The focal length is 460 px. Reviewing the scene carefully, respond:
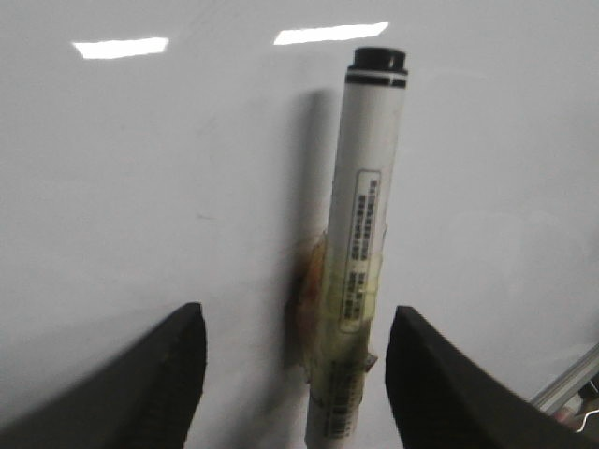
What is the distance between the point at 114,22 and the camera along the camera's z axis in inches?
3.65

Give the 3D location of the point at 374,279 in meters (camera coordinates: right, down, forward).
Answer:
(0.018, 0.018, 0.114)

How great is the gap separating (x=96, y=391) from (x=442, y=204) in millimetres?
124

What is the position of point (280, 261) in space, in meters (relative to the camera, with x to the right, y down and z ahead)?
(-0.006, 0.016, 0.129)

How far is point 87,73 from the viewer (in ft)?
0.302

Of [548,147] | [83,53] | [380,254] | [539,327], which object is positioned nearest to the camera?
[83,53]

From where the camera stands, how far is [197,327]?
10.1cm

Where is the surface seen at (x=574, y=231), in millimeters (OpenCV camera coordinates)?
(134, 13, 227)

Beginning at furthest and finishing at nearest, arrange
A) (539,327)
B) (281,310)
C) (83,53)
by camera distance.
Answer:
(539,327) → (281,310) → (83,53)

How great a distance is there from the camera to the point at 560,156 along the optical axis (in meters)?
0.201

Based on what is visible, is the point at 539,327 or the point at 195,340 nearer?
the point at 195,340

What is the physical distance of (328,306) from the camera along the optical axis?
116 mm

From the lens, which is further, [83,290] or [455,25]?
[455,25]

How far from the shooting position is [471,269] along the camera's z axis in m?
0.182

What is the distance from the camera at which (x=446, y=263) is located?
17.2 centimetres

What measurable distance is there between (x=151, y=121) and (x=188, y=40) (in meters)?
0.019

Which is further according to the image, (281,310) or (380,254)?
(281,310)

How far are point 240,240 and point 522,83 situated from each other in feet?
0.408

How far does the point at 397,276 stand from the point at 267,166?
2.58 inches

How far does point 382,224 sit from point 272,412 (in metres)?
0.070

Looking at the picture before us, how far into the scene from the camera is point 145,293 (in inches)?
4.31

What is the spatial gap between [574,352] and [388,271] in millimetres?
197

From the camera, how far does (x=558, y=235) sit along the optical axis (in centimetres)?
21.8
